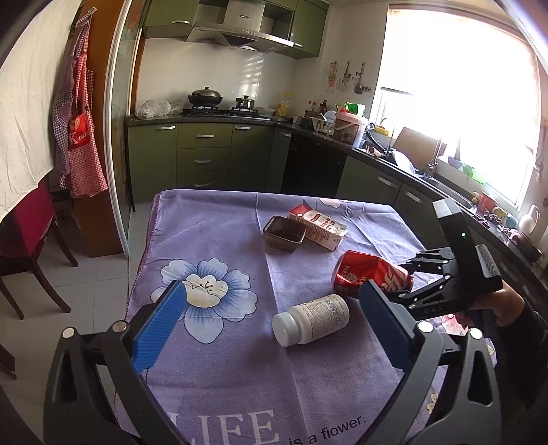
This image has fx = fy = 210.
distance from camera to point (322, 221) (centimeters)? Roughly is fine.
41
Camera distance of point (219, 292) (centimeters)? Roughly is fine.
26
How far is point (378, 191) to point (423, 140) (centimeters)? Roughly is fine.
67
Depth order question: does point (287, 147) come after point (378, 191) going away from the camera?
yep
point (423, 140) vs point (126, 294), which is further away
point (423, 140)
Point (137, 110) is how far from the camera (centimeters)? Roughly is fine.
131
